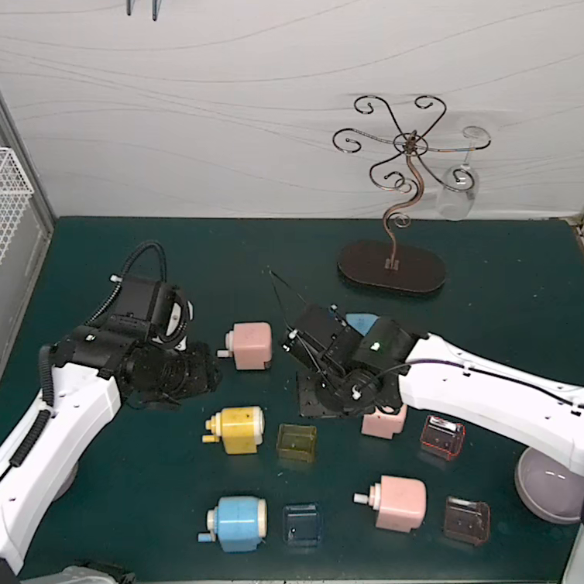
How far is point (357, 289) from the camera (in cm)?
113.7
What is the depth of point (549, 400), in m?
0.49
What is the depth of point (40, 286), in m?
1.14
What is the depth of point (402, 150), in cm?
90.5
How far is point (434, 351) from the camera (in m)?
0.56
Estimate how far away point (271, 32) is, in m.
0.94
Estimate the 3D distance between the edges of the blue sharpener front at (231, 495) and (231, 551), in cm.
7.5
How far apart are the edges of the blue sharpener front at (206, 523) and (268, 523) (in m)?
0.08
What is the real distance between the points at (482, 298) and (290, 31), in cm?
61.5
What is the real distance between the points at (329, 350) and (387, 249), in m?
0.52
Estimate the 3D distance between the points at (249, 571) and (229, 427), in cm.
19.9
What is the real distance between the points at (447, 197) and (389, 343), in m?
0.52
